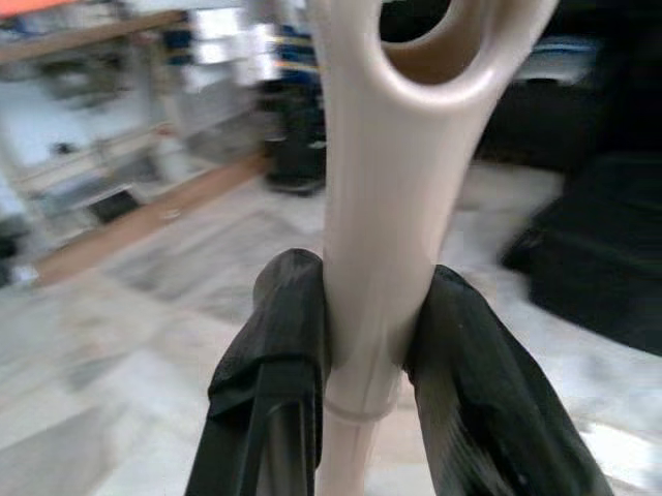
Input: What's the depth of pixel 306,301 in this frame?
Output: approximately 7.7 cm
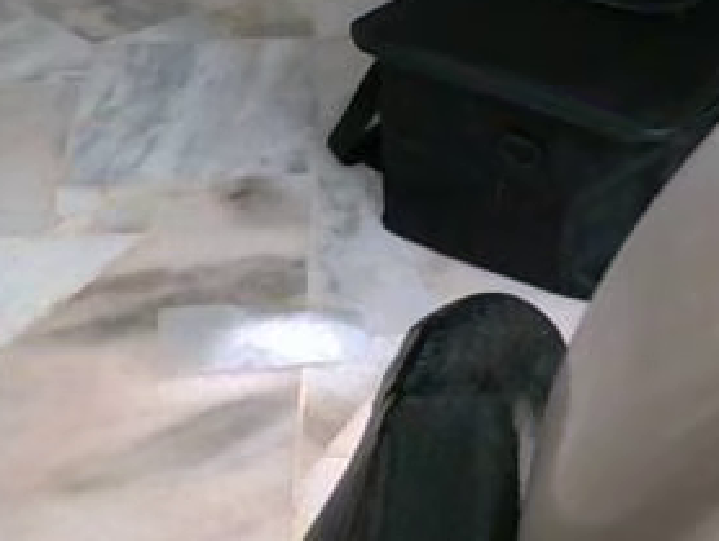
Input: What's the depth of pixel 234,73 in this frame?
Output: approximately 141.8 cm
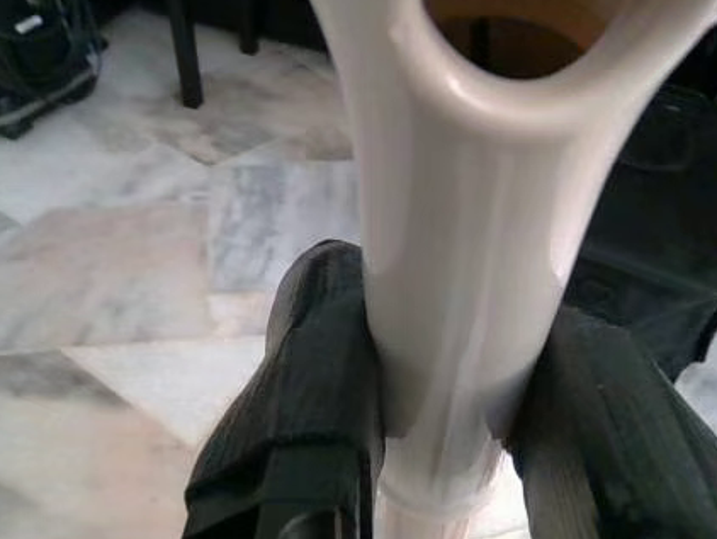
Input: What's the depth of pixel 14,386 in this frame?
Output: approximately 90.8 cm
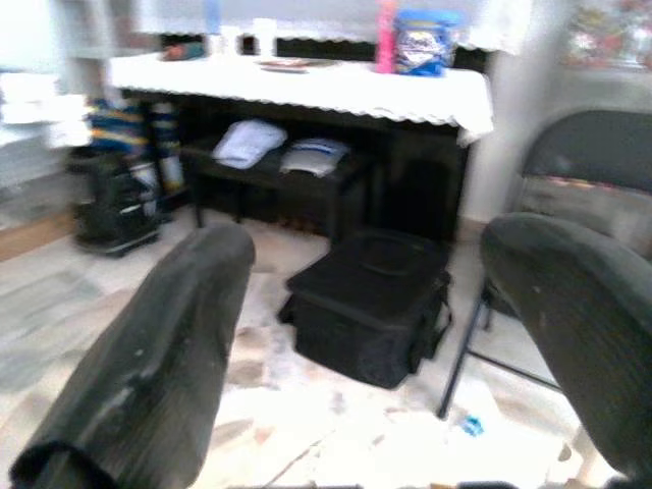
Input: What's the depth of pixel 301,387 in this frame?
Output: approximately 108.1 cm
